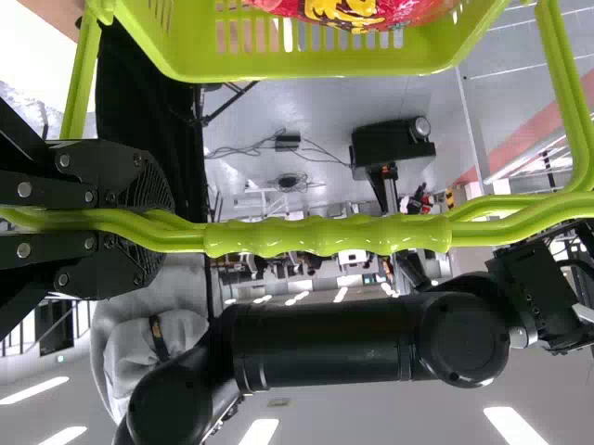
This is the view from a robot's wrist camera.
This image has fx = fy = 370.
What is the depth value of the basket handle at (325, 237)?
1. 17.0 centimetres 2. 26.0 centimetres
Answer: 1
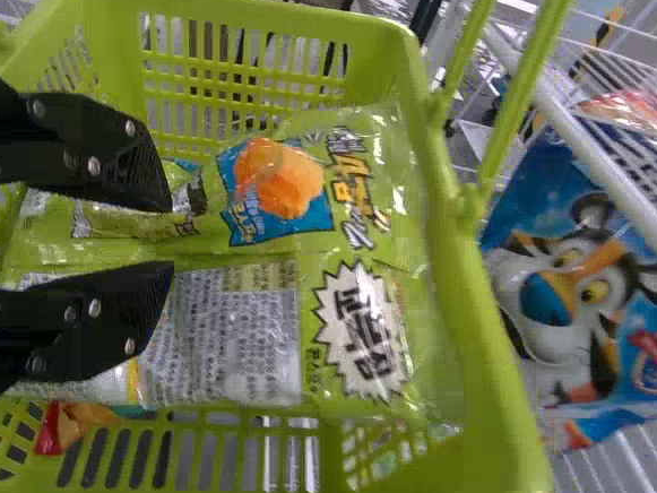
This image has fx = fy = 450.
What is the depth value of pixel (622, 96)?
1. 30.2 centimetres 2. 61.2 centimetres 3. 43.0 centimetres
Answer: 3
